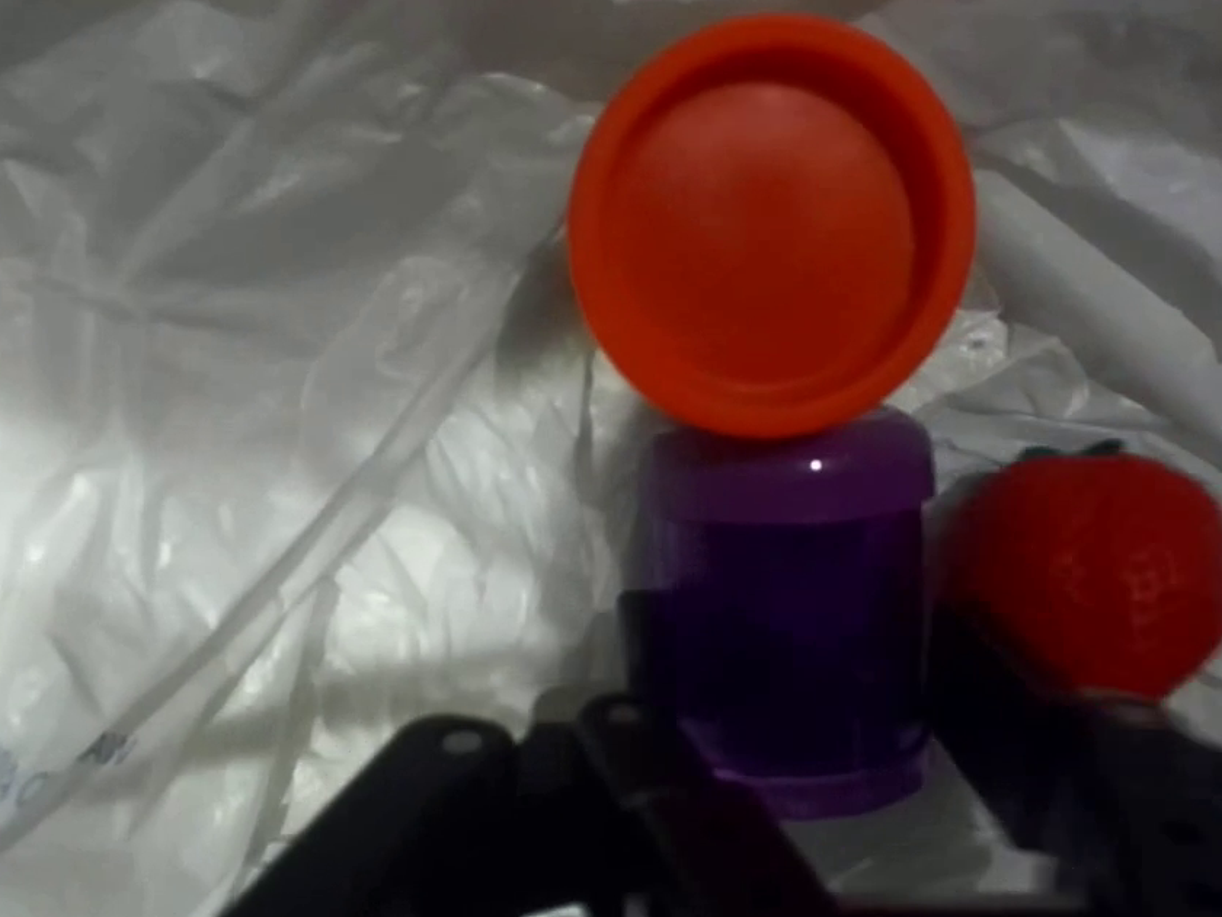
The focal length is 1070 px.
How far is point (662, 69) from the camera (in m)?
0.121
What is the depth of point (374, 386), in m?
0.167
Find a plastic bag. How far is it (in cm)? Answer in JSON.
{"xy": [216, 422], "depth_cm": 16.2}
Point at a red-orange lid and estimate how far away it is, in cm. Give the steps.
Position in the image: (771, 204)
Endpoints: (569, 227), (973, 227)
Apparent span = 973 - 569 = 404 px
True span ≈ 4.8 cm
Distance = focal length · true span / apparent span = 1070 · 4.8 / 404 = 12.7 cm
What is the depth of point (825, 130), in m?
0.126
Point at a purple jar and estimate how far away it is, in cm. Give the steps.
Position in the image: (771, 612)
Endpoints: (623, 607), (925, 616)
Apparent span = √((925 - 623)² + (616 - 607)²) = 302 px
True span ≈ 4.4 cm
Distance = focal length · true span / apparent span = 1070 · 4.4 / 302 = 15.6 cm
